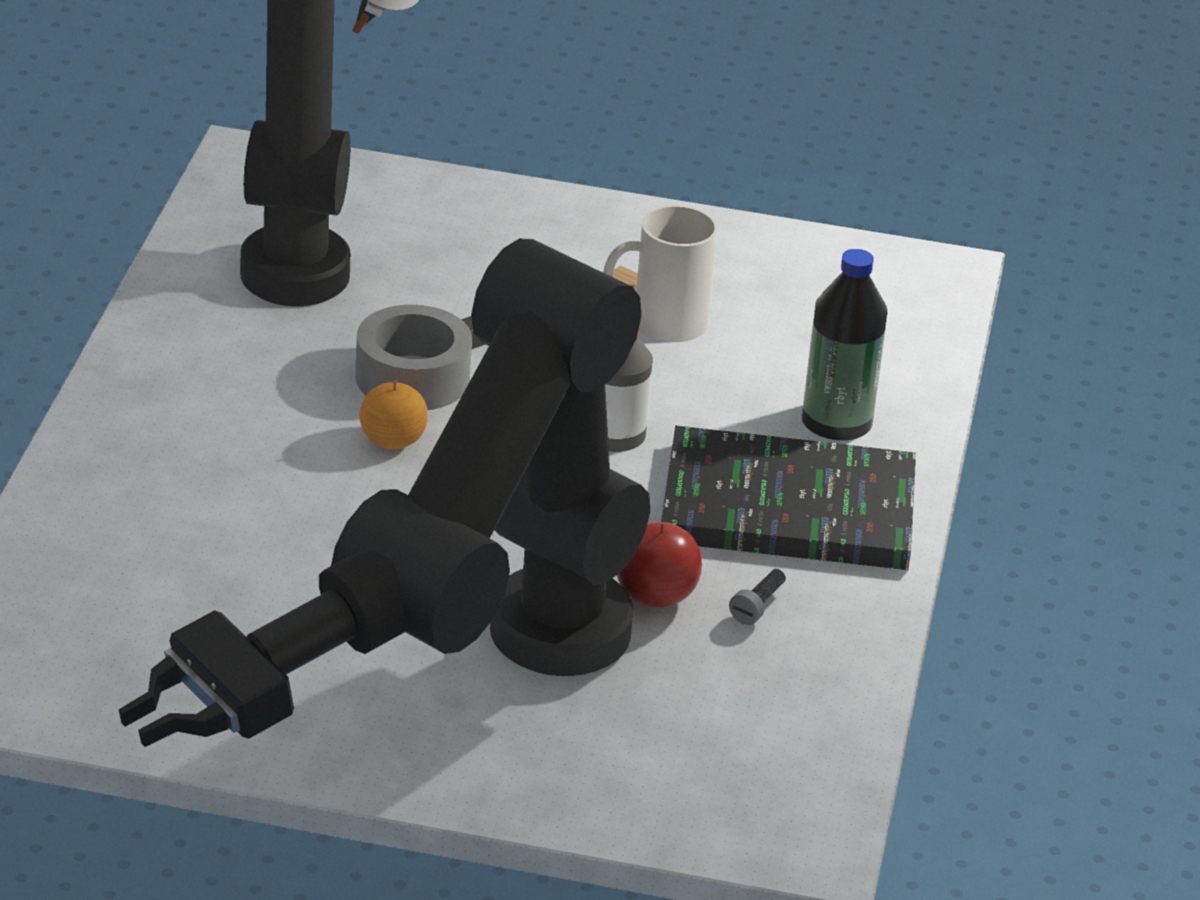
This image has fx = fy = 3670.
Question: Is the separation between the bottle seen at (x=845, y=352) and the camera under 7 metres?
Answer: yep

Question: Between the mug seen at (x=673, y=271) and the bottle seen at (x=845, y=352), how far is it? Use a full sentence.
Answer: The 3D distance between the bottle seen at (x=845, y=352) and the mug seen at (x=673, y=271) comes to 0.22 metres.

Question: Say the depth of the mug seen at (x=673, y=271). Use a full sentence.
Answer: From where the picture was taken, the mug seen at (x=673, y=271) is about 3.52 metres away.

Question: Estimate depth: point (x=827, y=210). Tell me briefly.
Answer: From the lens, point (x=827, y=210) is about 5.06 metres away.

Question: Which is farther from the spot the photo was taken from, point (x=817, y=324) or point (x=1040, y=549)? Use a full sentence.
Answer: In terms of distance to the camera, between point (x=817, y=324) and point (x=1040, y=549) the larger belongs to point (x=1040, y=549).

